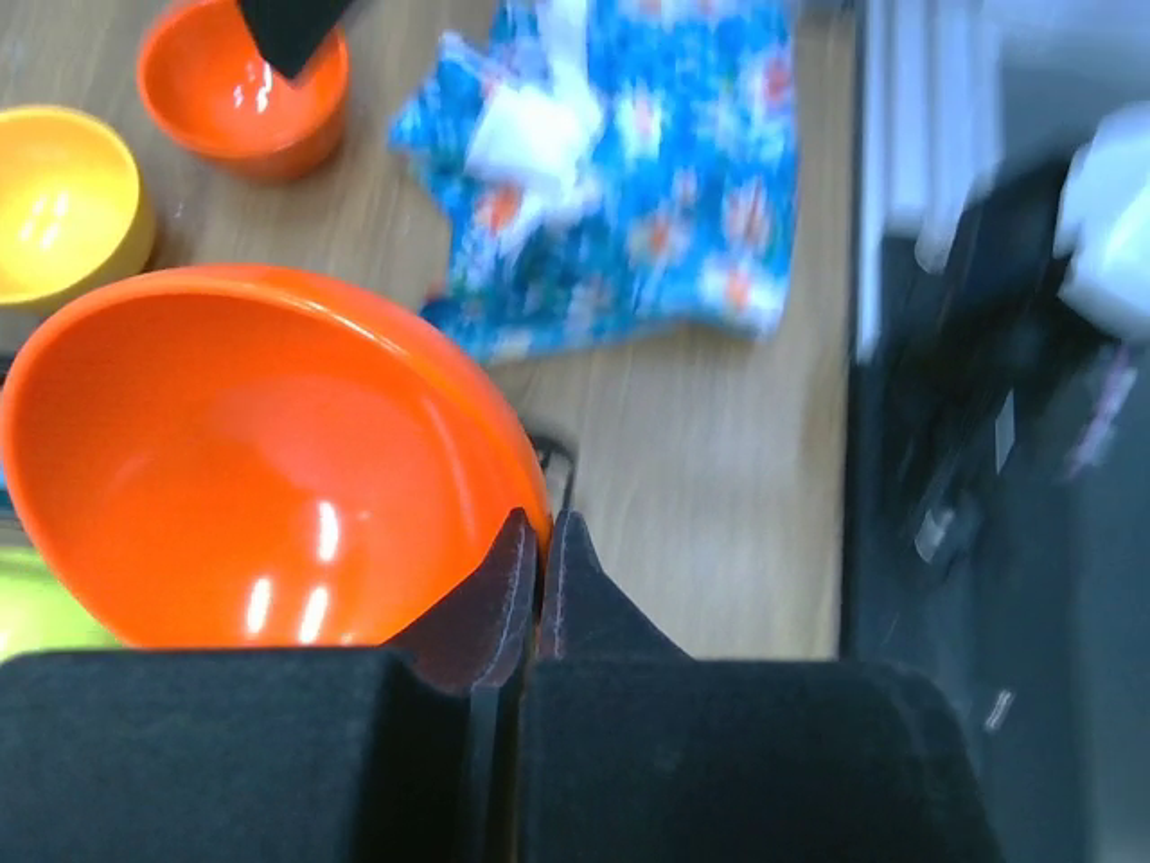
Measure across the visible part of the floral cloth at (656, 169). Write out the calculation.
True size ≈ 22.3 cm
Edge pixels: (426, 188), (797, 158)
Apparent size = √((797 − 426)² + (188 − 158)²) = 372 px
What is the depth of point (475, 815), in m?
0.060
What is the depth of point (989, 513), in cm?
39.1
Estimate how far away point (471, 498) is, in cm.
16.3
